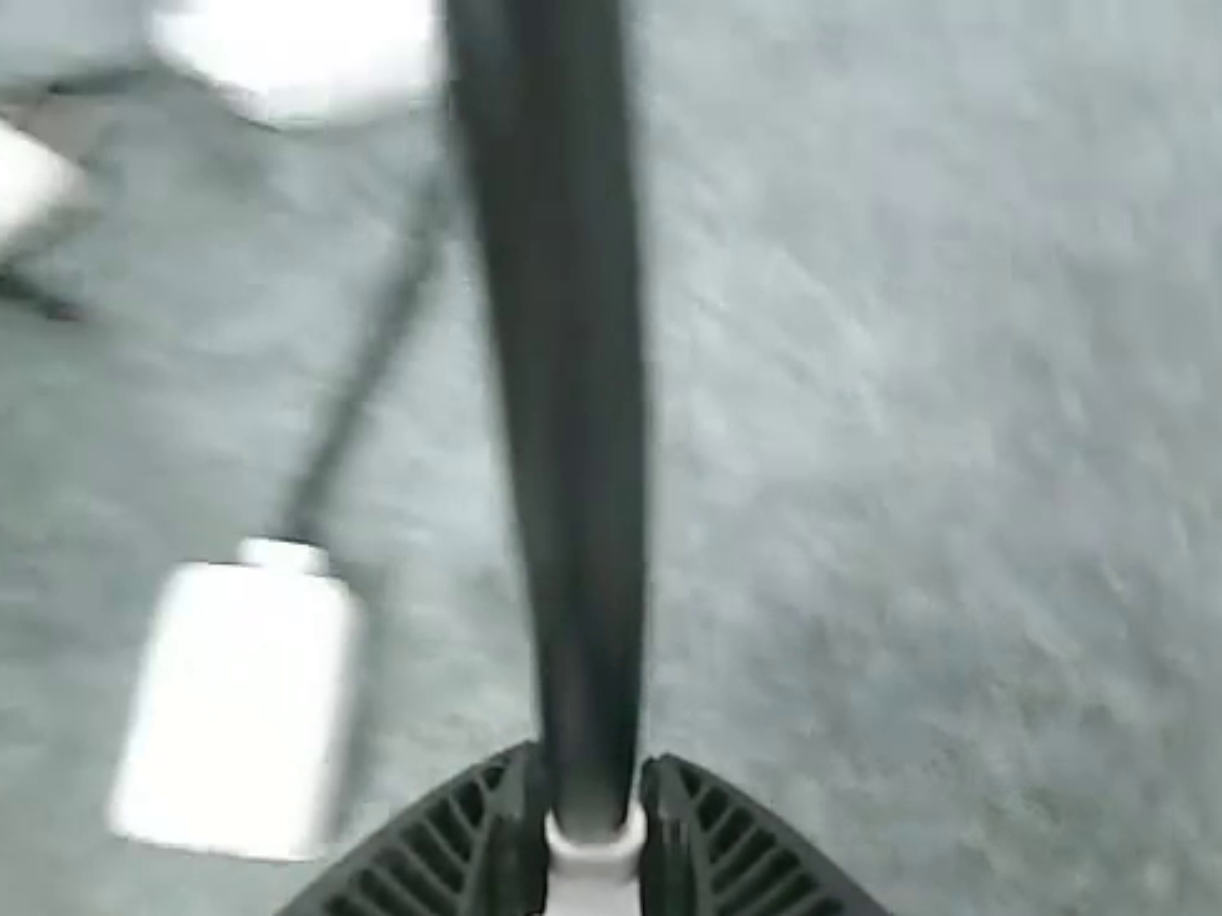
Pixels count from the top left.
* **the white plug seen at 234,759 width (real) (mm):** 41
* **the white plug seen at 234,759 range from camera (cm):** 22
